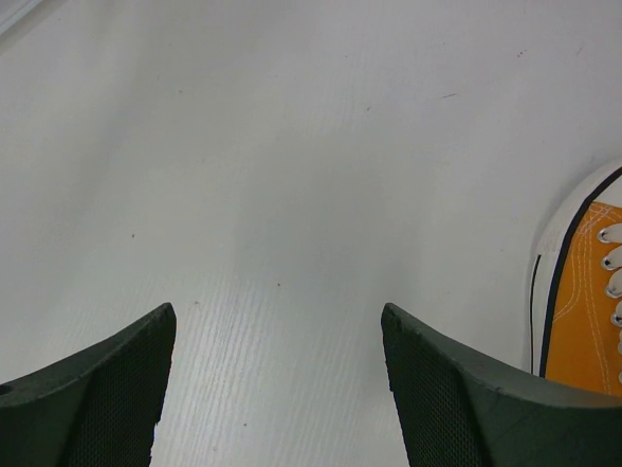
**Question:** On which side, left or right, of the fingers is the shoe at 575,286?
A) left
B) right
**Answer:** B

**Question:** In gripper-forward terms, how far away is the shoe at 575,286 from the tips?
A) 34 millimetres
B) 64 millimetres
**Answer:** B

